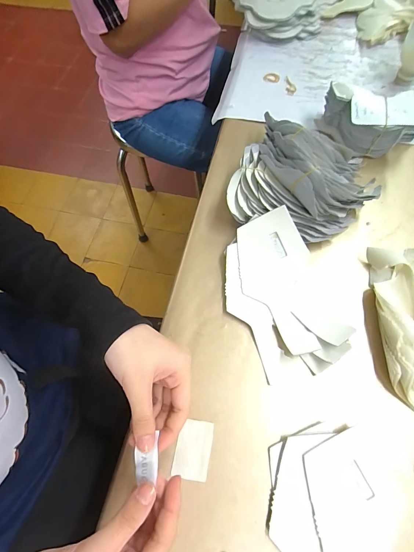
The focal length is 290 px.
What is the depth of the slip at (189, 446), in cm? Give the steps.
Edges: (197, 420), (187, 480)
True span ~ 6.5 cm
Span in pixels = sqrt((197 - 187)**2 + (480 - 420)**2) = 61 px
Distance from the camera = focal length * true span / span in pixels = 290 * 6.5 / 61 = 30.9 cm
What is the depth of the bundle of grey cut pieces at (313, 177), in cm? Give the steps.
Edges: (245, 147), (364, 204)
True span ~ 17.9 cm
Span in pixels = sqrt((364 - 245)**2 + (204 - 147)**2) = 132 px
Distance from the camera = focal length * true span / span in pixels = 290 * 17.9 / 132 = 39.3 cm
